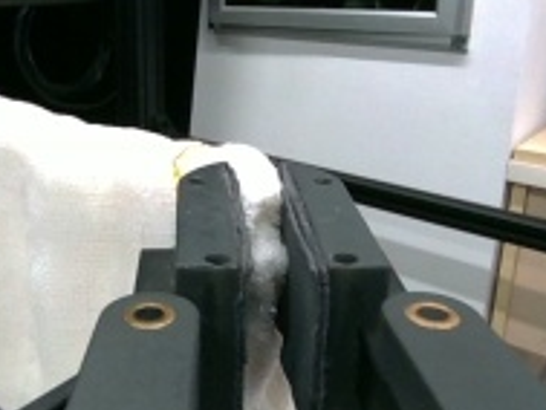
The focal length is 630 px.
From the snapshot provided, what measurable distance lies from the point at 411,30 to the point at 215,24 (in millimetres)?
501

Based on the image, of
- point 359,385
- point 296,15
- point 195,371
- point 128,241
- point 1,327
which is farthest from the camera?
point 296,15

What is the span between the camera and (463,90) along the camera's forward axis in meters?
1.241

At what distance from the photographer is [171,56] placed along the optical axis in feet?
4.419

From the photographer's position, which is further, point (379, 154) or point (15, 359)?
point (379, 154)

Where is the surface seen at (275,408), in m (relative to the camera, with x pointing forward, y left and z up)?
(0.101, 0.000, -0.032)

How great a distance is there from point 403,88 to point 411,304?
4.203 ft

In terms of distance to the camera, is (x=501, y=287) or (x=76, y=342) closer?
(x=76, y=342)

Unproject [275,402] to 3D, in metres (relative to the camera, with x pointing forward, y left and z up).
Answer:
(0.102, 0.000, -0.031)

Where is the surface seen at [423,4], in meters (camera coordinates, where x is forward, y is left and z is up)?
(1.226, -0.284, 0.386)

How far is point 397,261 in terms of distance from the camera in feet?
4.705

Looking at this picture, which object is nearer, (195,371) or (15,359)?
(195,371)

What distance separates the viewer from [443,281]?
54.46 inches

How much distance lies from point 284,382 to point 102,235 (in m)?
0.073

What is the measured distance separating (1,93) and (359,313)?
1.352 m

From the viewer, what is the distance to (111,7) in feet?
4.245

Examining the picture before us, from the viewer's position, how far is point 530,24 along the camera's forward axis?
1152mm

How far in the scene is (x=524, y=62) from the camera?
1.172 meters

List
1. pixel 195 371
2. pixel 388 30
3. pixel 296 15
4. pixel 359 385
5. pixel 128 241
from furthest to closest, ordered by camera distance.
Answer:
pixel 296 15
pixel 388 30
pixel 128 241
pixel 359 385
pixel 195 371

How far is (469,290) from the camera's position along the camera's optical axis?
135.4 centimetres

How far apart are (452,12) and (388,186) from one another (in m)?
0.379

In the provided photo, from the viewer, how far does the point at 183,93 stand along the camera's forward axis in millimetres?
1376

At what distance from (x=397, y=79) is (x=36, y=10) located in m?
0.766
